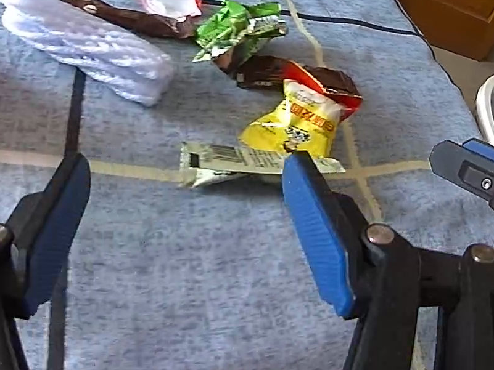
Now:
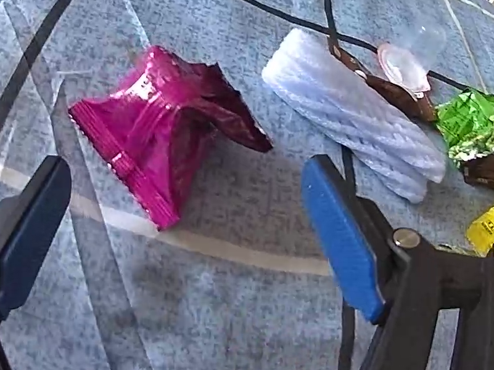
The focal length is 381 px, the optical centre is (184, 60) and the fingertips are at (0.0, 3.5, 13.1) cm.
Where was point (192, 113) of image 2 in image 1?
out of view
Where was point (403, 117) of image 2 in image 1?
[123, 31]
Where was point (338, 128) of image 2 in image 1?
[58, 50]
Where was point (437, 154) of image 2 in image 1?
[151, 54]
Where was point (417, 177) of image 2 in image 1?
[136, 78]
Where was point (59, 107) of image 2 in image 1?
out of view
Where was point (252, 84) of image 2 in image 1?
[1, 34]
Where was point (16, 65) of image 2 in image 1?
out of view
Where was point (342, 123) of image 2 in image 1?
[59, 45]
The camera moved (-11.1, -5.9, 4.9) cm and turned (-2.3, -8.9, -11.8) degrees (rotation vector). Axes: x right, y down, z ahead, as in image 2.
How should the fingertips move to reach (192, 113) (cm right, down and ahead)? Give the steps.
In image 1: out of view, so can't triangulate
Depth ~ 13.4 cm
Right of the camera = (x - centre x) * depth / focal length = (192 - 184) * 13.4 / 381 = 0.3 cm
Down from the camera = (y - centre y) * depth / focal length = (113 - 60) * 13.4 / 381 = 1.9 cm
From the fingertips = (right, down, depth) - fingertips = (0.3, 1.9, 13.4) - (0.0, 3.5, 13.1) = (0.3, -1.6, 0.3) cm
Between the fingers? maybe
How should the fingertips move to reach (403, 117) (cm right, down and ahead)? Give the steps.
In image 1: (123, 31)
Lens distortion: too large to triangulate
Depth ~ 17.2 cm
Right of the camera ~ 11.3 cm
Down from the camera ~ 3.0 cm
From the fingertips = (right, down, depth) - fingertips = (11.3, 3.0, 17.2) - (0.0, 3.5, 13.1) = (11.3, -0.5, 4.1) cm
Between the fingers? no
